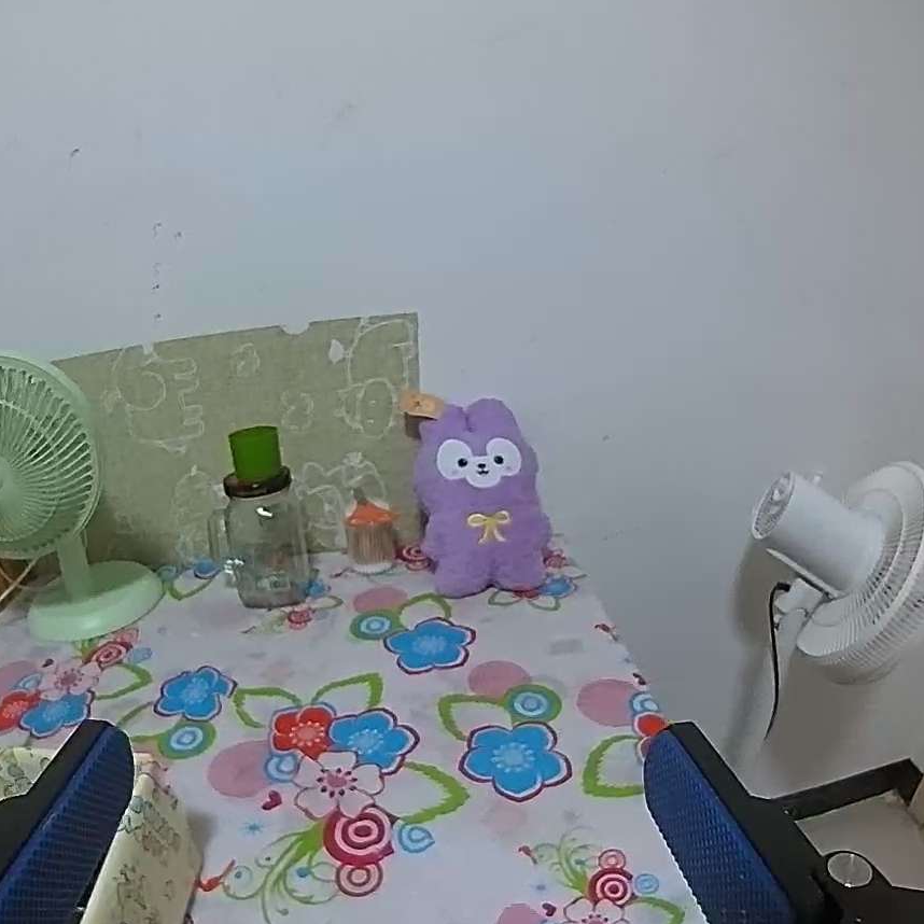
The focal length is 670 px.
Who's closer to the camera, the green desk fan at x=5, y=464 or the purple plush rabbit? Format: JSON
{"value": "green desk fan"}
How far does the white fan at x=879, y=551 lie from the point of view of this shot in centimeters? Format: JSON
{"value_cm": 62.8}
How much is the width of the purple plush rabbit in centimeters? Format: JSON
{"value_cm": 12.3}
